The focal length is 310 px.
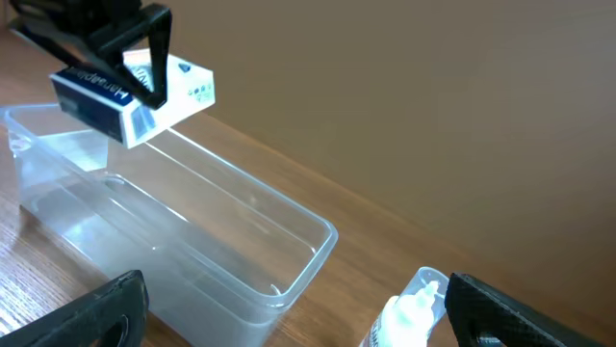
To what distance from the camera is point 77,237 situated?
291 mm

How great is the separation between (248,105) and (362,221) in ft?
1.138

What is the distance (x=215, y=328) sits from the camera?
0.236 m

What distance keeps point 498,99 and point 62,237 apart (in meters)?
0.609

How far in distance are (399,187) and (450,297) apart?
530 mm

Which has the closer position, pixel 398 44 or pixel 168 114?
pixel 168 114

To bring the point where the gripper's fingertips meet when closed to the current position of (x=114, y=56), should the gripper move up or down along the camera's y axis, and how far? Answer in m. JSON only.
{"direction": "up", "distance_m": 0.109}

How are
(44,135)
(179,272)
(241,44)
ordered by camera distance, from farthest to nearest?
(241,44), (44,135), (179,272)

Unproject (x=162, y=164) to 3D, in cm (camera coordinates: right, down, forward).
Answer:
(-17.7, -1.0, 38.6)

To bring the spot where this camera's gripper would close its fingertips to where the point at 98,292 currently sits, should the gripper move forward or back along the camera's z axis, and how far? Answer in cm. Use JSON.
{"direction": "back", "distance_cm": 1.9}

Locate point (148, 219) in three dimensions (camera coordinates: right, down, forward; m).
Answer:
(-0.184, 0.055, 0.365)

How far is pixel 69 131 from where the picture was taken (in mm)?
347

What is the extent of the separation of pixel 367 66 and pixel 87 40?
462 mm

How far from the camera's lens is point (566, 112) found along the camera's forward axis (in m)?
0.469

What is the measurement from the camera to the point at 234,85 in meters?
0.679

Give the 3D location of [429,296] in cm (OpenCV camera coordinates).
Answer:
(8.8, 8.7, 21.9)

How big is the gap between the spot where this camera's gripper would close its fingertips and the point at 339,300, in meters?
0.294

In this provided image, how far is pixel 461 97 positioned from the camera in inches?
20.34

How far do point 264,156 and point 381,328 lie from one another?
1.505 feet

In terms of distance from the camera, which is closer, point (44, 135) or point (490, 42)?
point (44, 135)

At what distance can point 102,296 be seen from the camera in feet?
0.242

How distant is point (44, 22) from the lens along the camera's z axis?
0.622 feet

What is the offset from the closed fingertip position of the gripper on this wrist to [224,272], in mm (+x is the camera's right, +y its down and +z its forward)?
(-54, 32, 114)

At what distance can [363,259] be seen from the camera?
0.450m

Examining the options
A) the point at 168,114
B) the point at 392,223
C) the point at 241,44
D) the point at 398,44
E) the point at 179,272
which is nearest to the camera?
the point at 179,272

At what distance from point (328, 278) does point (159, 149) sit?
0.261 metres
